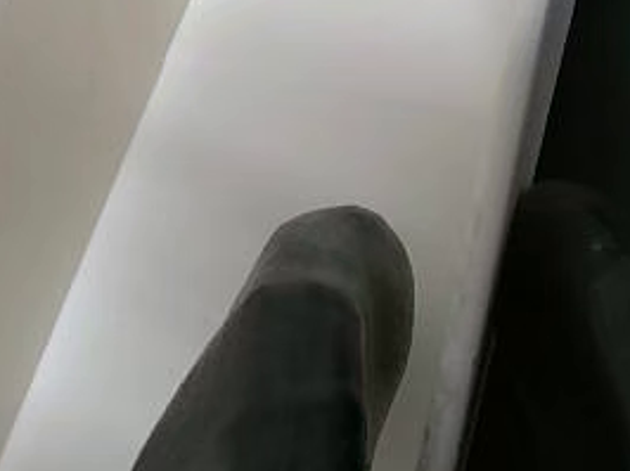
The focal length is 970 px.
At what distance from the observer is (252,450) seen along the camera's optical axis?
62 millimetres

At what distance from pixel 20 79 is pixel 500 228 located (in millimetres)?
79

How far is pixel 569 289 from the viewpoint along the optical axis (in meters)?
0.07

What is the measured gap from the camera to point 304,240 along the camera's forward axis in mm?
87

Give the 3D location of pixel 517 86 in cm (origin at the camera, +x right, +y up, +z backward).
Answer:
(1.8, 1.3, -8.4)

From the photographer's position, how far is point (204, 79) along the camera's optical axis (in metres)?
0.15

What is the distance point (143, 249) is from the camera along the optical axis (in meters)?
0.14

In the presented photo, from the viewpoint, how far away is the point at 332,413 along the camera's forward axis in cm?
6.3

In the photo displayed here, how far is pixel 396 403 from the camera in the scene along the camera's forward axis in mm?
103

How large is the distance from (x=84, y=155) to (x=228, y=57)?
27 mm

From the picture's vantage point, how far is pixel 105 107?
14.9cm

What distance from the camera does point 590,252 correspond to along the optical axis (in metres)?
0.08

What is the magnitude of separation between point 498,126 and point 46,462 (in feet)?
0.26

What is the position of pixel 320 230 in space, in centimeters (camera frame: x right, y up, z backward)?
(0.1, 0.0, -8.9)

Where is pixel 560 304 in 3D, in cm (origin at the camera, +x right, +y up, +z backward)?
(2.0, -0.5, -7.6)
